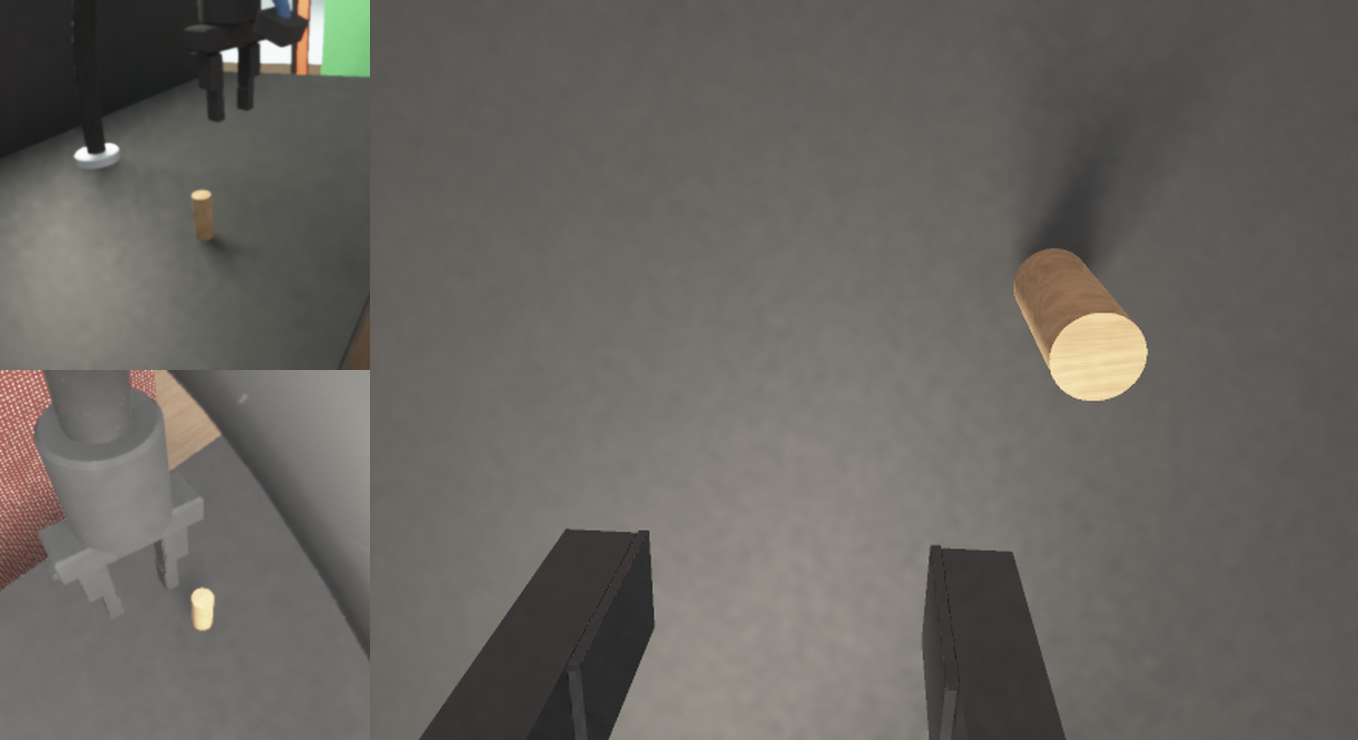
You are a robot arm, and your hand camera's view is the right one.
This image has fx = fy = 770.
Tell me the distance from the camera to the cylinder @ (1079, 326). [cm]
19.5 centimeters
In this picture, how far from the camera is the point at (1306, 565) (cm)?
29.8 centimeters
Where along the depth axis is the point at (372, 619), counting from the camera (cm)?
32.4 centimeters
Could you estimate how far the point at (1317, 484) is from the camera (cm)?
28.4 centimeters
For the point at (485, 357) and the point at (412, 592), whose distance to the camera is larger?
The point at (412, 592)
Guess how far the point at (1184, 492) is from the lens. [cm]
28.7 centimeters
